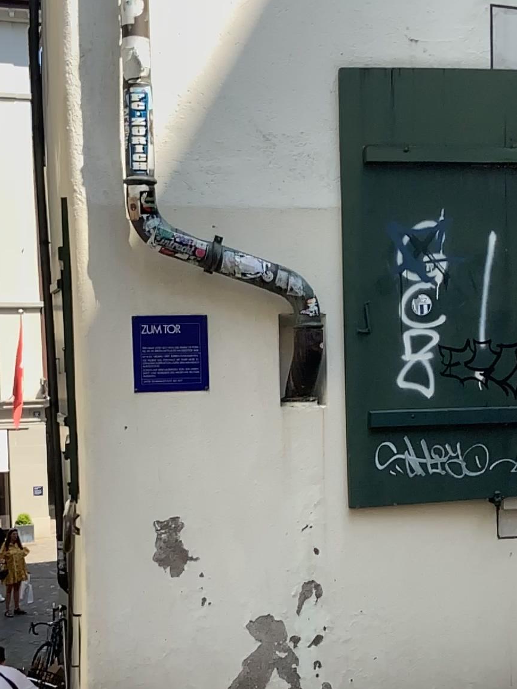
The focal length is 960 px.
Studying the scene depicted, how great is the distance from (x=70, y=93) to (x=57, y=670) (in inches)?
107

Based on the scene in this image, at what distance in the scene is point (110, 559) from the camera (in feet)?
11.3

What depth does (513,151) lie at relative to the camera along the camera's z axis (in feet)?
12.5

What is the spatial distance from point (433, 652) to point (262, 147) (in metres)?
2.09

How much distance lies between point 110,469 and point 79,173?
1.06 meters

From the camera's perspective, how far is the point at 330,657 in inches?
143

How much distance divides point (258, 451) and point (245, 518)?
26 centimetres

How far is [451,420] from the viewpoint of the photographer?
3729 millimetres

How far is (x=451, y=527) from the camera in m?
3.79

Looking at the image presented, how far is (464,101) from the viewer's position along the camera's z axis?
3.76m

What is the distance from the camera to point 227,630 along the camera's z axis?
352cm

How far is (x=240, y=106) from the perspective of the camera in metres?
3.60

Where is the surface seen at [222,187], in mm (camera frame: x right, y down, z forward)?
(-132, -575, 3579)

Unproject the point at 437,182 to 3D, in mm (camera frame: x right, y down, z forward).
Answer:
(688, -618, 3744)

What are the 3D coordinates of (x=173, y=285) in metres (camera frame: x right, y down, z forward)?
(-0.31, -0.21, 3.52)

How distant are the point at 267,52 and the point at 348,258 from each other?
0.81m

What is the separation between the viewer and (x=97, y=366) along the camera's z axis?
11.3 feet

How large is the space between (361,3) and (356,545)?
2061 millimetres
